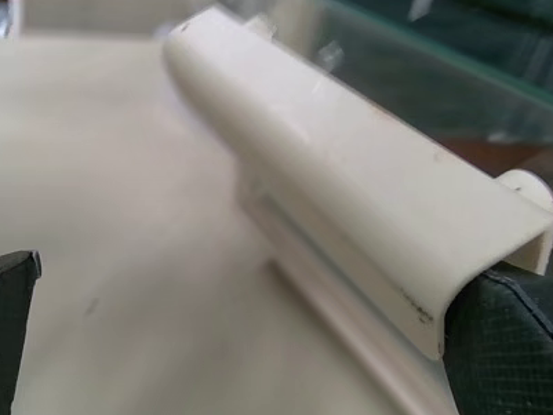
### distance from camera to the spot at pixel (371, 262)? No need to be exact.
10 centimeters

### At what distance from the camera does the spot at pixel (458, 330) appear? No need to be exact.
9 centimeters

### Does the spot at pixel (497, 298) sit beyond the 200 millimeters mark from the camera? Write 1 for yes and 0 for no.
0

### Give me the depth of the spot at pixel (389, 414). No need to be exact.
24 centimeters

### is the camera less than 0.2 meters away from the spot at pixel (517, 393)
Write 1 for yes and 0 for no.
1

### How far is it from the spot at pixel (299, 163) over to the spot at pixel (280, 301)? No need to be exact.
19 centimeters

